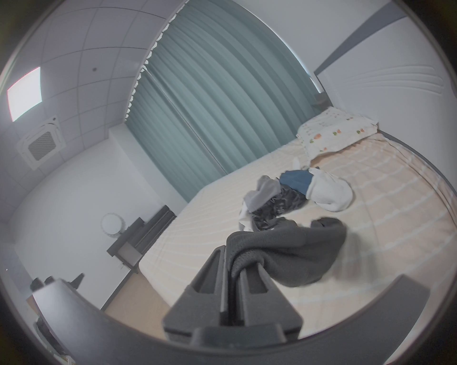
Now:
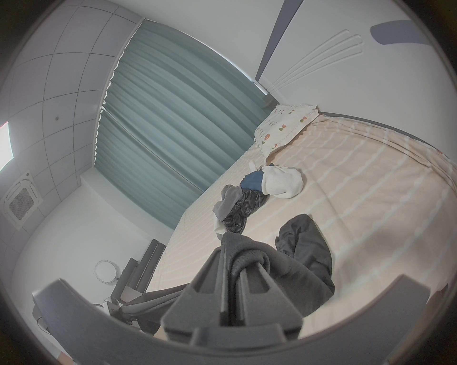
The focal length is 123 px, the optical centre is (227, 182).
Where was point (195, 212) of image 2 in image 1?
[215, 191]
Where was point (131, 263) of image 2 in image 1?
[137, 222]
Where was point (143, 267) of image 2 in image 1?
[148, 229]
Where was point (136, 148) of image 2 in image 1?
[171, 114]
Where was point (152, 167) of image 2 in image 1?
[182, 136]
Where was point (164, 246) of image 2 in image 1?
[174, 215]
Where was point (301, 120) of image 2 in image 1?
[358, 132]
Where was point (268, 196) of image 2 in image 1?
[308, 201]
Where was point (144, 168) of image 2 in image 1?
[174, 136]
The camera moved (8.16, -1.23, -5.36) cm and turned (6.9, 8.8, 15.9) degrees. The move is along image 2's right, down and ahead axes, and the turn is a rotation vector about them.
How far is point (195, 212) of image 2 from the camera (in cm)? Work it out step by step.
In image 1: (215, 191)
Lens distortion: small
Without the rotation = (215, 191) rotated by (-6.9, -8.8, -15.9) degrees = (201, 212)
Disparity in x = 201 - 195 = 6 px, too small to triangulate
Depth by eye ≈ 137.1 cm
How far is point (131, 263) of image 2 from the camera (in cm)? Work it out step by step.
In image 1: (137, 222)
Lens distortion: too large to triangulate
Depth by eye ≈ 178.6 cm
